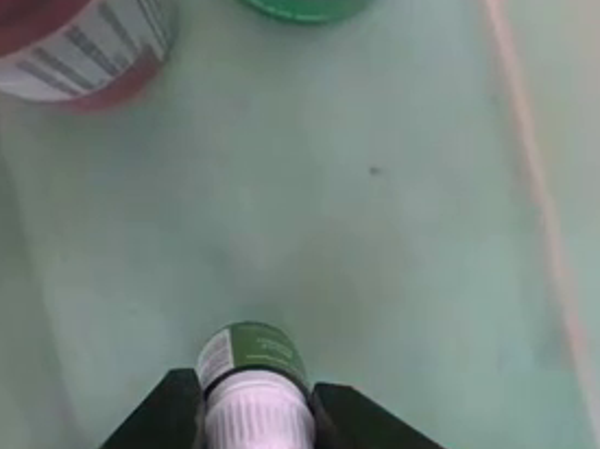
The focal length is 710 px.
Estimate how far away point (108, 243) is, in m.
0.134
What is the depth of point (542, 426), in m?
0.136
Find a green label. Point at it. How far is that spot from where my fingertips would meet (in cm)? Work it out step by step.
Where the fingertips would meet: at (266, 406), depth: about 11.0 cm
Green label: at (254, 345), depth: about 12.1 cm
Forward = object depth - fingertip depth = 12.1 - 11.0 = 1.1 cm
Right of the fingertips: about -0.1 cm
Down from the fingertips: about -0.8 cm
Straight-line distance = sqrt(forward^2 + right^2 + down^2) = sqrt(1.1^2 + (-0.1)^2 + (-0.8)^2) = 1.4 cm
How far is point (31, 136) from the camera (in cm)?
13.2
